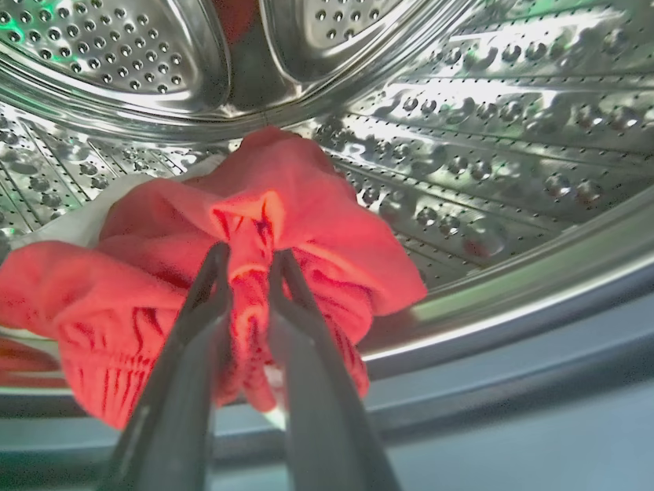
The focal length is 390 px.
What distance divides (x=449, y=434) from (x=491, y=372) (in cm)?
2.9

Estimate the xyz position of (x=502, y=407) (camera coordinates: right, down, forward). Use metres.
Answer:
(0.065, 0.061, 0.159)

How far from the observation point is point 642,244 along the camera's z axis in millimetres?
159

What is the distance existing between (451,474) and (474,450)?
0.012 metres

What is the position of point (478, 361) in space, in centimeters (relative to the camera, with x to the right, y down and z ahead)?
(6.0, 4.7, 17.0)

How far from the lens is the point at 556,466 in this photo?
0.142 metres

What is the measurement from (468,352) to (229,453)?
106 mm

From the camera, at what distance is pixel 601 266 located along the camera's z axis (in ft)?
0.537

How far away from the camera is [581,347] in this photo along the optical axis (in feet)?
0.506

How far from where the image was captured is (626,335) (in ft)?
0.482

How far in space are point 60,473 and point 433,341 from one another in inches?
6.09

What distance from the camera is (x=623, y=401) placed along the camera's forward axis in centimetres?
14.1

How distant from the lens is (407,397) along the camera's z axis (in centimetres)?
17.1

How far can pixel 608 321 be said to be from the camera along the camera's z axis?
6.01 inches

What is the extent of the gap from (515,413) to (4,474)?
0.181 m

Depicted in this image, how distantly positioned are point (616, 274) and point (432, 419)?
0.284 feet

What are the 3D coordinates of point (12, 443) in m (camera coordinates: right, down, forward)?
(-0.108, 0.070, 0.118)

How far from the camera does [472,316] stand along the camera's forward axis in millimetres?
181
